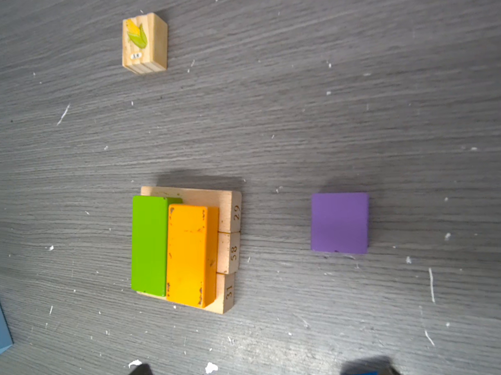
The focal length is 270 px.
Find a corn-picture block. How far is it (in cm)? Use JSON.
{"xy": [143, 42], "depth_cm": 19.1}
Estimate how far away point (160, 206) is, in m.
0.174
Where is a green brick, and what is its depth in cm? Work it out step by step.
Location: (149, 246)
Edges: (141, 291), (157, 197)
Size in pixels = √((157 - 141)² + (291 - 197)²) = 95 px
Real size ≈ 6.0 cm
Depth = focal length · real size / size in pixels = 270 · 6.0 / 95 = 17.1 cm
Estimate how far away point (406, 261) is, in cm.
14.8
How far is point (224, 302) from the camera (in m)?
0.179
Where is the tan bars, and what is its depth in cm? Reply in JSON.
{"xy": [229, 252], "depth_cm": 17.4}
